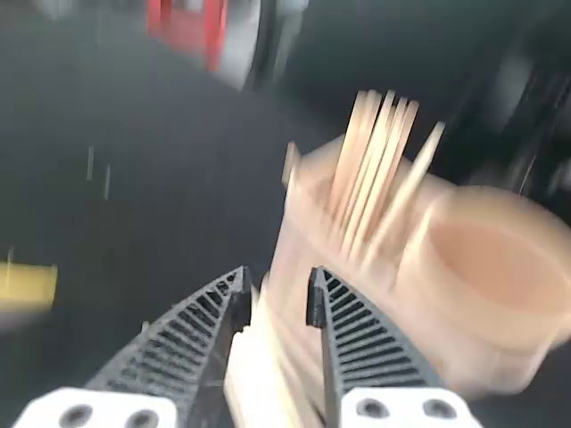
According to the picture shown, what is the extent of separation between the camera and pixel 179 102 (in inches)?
17.98

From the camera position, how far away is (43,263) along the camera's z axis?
0.325 m

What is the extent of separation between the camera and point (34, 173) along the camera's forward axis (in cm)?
37.4

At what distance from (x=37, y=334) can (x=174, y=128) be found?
23.1 cm

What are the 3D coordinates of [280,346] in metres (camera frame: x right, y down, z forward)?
(0.000, 0.105, 0.308)

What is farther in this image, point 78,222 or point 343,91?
point 343,91

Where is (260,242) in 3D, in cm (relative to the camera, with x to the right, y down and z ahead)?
(-1.8, 3.1, 36.3)

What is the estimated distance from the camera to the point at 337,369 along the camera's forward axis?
86mm

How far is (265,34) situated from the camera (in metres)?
0.729

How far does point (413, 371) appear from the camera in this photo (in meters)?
0.084

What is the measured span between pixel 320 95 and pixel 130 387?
0.729 meters

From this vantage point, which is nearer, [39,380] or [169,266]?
[39,380]

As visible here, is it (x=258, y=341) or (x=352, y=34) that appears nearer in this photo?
(x=258, y=341)

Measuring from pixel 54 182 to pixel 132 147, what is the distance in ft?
0.255

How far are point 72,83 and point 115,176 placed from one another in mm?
155

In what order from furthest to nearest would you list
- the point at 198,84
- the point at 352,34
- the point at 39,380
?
the point at 352,34, the point at 198,84, the point at 39,380

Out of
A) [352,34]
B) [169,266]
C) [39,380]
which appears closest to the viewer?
[39,380]

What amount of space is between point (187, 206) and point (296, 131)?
0.505ft

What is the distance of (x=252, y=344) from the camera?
0.306 m

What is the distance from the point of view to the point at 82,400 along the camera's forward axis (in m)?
0.072

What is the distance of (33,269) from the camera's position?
0.321m

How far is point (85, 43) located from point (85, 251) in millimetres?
301

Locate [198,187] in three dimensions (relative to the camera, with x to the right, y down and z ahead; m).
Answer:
(-0.078, -0.020, 0.387)
